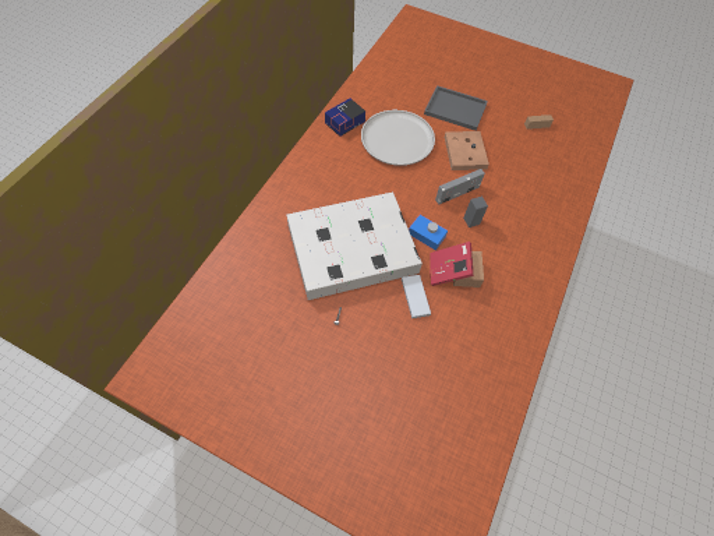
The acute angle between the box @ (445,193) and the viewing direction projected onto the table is 59 deg.
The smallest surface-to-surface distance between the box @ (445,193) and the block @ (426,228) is 0.060 metres.
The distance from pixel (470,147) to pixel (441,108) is 0.145 metres.
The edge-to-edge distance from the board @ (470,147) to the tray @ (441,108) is 0.016 metres.
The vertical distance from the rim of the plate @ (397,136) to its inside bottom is 0.010 metres.
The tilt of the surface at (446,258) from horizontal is 37 deg.
